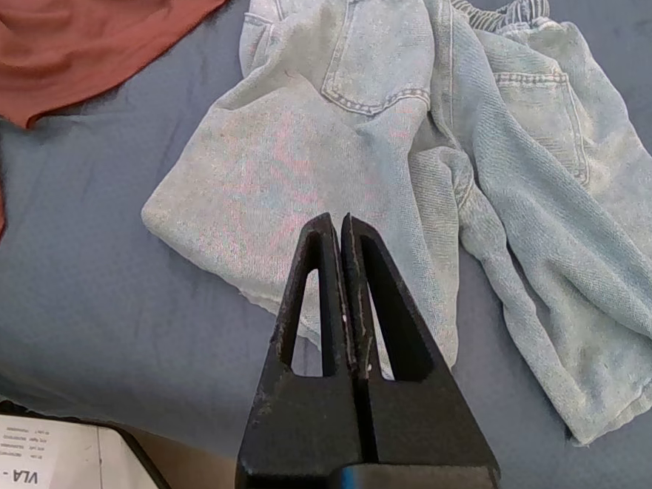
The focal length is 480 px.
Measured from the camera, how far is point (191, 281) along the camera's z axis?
35.6 centimetres

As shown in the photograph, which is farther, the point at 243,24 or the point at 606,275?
the point at 243,24

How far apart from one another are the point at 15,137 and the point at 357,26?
1.024 feet

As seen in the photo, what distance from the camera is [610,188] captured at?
38.9 cm

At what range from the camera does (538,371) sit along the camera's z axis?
32.2 cm

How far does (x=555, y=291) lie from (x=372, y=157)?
157mm

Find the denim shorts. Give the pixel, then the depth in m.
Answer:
[412,141], 0.363 m

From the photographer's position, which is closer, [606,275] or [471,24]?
[606,275]

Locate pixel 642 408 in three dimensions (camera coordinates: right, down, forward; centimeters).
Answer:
(20.6, 10.7, 32.2)

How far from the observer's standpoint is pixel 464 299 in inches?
13.58

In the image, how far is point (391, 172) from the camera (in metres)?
0.349

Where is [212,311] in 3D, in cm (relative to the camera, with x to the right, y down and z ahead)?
(-8.5, 5.0, 35.3)

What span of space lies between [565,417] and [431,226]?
0.496 feet

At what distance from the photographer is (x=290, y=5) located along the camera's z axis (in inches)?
16.38

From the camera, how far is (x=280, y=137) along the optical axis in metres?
0.368

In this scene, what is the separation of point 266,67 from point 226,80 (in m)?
0.060

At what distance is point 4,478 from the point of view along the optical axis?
60.6cm
